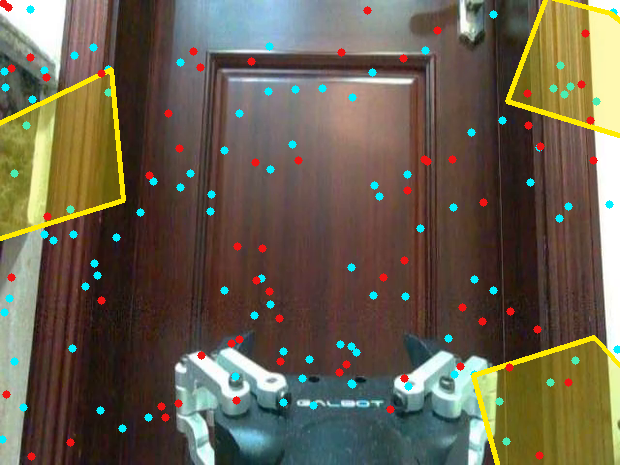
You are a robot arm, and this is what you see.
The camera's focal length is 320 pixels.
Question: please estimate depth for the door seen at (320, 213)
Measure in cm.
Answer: 58.2 centimetres

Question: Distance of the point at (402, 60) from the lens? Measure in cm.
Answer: 60.3 centimetres

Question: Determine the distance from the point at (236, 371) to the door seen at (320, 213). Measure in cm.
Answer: 44.5 centimetres

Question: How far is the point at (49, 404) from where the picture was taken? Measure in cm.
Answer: 45.3 centimetres

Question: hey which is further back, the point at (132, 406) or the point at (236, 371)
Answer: The point at (132, 406)

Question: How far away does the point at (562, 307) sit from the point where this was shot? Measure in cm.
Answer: 43.9 centimetres

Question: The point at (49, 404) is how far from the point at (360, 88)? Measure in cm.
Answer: 63.3 centimetres

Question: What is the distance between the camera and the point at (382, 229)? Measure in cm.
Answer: 57.4 centimetres

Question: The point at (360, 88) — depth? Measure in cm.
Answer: 60.2 centimetres

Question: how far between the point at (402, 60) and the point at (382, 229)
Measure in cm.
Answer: 24.8 centimetres

